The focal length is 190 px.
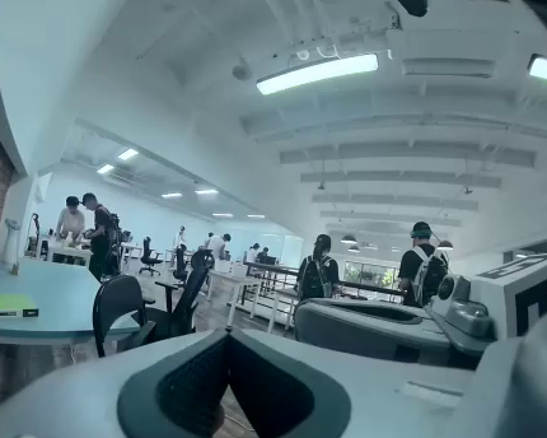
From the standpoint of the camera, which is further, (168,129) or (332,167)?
(332,167)

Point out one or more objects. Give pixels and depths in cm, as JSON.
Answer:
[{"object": "chair", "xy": [117, 302], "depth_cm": 54.4}]

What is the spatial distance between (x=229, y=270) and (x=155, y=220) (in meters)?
3.272

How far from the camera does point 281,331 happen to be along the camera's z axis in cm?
290.5

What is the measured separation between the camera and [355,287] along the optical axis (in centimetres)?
289.4

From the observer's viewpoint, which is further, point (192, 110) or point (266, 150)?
point (266, 150)

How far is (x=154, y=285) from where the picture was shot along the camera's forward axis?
12.263 ft

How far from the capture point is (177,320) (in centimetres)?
113.8

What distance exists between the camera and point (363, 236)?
233.37 inches

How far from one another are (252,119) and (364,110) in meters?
1.860

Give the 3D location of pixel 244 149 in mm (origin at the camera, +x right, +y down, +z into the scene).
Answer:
(-506, -1324, 3541)

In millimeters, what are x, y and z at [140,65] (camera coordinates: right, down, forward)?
(-1418, -1871, 1582)

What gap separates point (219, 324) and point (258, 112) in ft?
11.604

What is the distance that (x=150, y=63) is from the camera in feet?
5.520

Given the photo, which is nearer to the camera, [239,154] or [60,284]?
[60,284]

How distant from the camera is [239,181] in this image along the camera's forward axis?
3.461 meters

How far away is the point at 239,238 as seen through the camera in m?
5.396

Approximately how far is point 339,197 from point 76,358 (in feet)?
21.193
